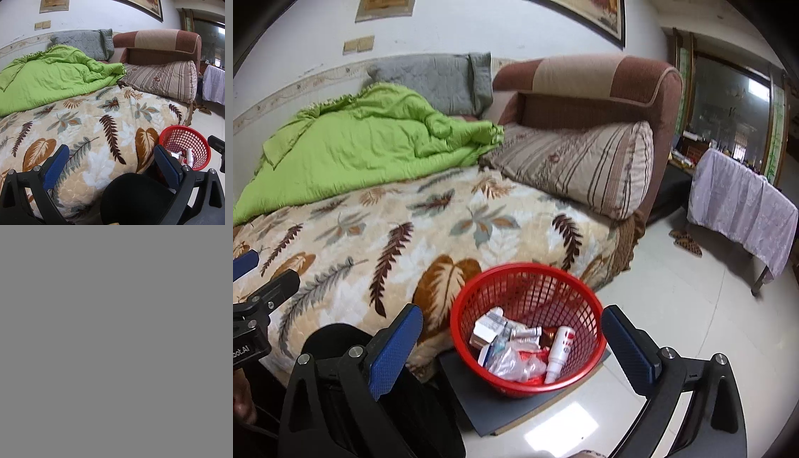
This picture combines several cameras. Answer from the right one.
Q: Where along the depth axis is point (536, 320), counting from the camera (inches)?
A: Approx. 15.7 inches
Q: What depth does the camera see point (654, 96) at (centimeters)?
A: Approx. 41.1 centimeters
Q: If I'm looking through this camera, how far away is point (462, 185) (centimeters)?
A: Approx. 62.9 centimeters
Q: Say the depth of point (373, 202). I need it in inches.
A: Approx. 20.5 inches
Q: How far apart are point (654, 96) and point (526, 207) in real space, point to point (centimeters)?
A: Approx. 51.4 centimeters
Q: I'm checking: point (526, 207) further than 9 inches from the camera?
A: Yes
